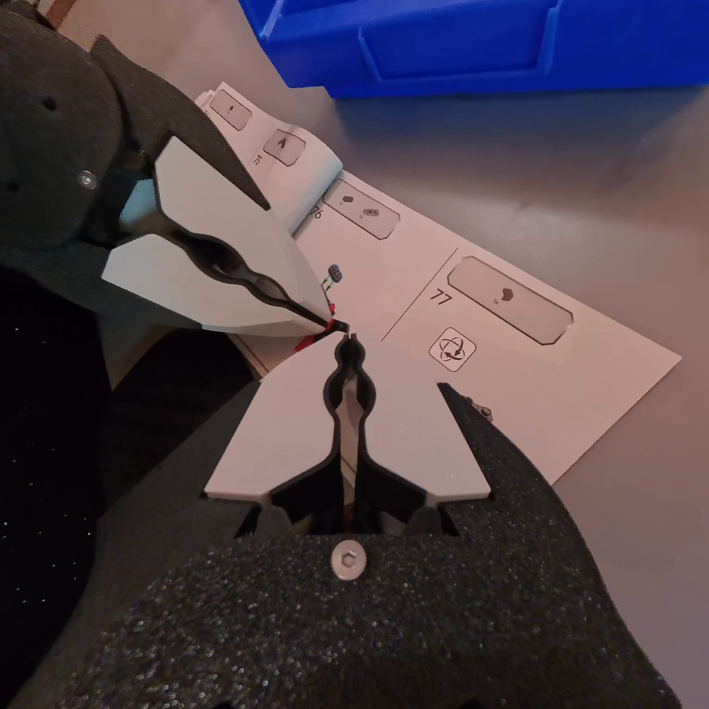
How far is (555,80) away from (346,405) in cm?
17.2

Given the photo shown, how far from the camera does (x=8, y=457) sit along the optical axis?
17.2 cm

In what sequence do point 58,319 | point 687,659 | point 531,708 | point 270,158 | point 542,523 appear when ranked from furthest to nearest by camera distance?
point 58,319 → point 270,158 → point 687,659 → point 542,523 → point 531,708

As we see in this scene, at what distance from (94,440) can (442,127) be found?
30.2 centimetres

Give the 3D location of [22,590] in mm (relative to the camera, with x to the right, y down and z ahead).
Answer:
(-172, 122, 154)

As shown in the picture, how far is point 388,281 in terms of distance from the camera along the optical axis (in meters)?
0.158

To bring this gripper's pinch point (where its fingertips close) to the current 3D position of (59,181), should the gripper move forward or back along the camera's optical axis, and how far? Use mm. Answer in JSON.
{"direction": "back", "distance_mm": 39}

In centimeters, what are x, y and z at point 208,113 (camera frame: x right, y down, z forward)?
(-12.2, -20.0, 24.8)

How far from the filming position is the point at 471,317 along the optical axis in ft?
0.451

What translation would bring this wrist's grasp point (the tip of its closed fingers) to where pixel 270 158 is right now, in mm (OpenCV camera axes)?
(-54, -121, 54)

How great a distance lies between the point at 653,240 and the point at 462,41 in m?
0.108

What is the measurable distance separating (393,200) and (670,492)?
0.171 meters

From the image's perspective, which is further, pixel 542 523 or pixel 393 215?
pixel 393 215

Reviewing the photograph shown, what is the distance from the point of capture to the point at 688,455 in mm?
101

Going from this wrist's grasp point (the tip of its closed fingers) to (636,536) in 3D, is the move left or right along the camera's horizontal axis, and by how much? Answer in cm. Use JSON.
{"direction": "right", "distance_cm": 9.9}

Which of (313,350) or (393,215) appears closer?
(313,350)

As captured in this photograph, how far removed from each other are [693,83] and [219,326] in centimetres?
21.3

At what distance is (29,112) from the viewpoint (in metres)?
0.099

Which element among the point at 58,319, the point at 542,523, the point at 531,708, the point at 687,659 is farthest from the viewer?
the point at 58,319

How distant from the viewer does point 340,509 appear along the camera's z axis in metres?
0.145

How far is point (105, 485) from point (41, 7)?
759mm

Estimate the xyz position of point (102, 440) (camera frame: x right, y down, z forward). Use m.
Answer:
(-0.171, 0.058, 0.202)

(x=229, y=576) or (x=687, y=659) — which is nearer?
(x=229, y=576)

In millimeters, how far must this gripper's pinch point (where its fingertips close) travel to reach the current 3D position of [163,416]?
132

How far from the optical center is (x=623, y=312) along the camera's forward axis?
4.55 inches

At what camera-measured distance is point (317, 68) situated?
157 mm

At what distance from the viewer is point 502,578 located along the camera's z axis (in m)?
0.047
